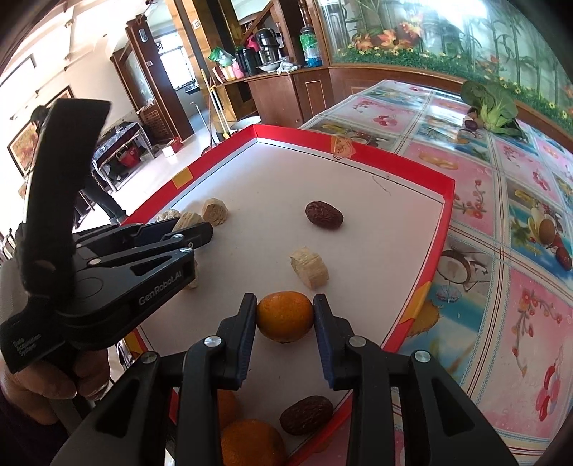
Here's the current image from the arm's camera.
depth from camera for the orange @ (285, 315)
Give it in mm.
Measured from the camera, the orange @ (285, 315) is 100 mm away.
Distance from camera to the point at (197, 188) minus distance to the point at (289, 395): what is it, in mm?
From the viewpoint, the point at (197, 188) is farther than the point at (289, 395) by approximately 138 mm.
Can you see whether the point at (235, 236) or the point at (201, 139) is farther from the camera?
In terms of distance to the camera, between the point at (235, 236) and the point at (201, 139) the larger belongs to the point at (201, 139).
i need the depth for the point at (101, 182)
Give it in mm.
The point at (101, 182) appears at a camera distance of 2429 mm.
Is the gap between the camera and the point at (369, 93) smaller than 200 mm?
no
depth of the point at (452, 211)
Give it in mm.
The z-distance from the camera to the point at (452, 211) is 153 mm.
